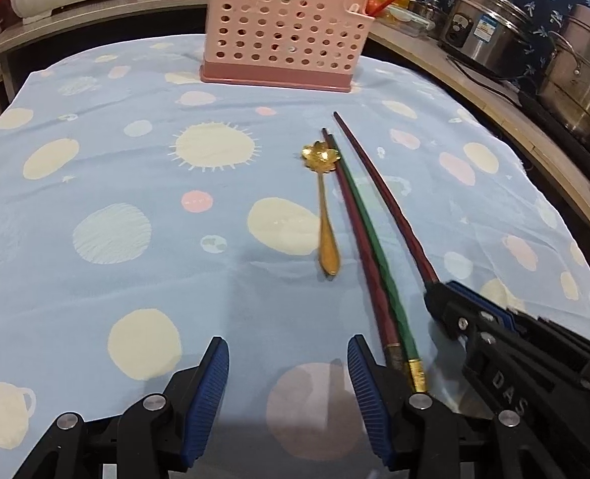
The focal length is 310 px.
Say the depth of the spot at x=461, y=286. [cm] Roughly 16.7 centimeters.
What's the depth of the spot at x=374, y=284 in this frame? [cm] 17.0 centimeters.
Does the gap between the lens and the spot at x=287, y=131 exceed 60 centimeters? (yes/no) no
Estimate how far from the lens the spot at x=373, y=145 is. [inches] Roughly 10.8 inches.
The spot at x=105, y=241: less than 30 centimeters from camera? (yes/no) yes
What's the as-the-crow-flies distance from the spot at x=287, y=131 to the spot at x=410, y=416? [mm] I'd say 238 millimeters.
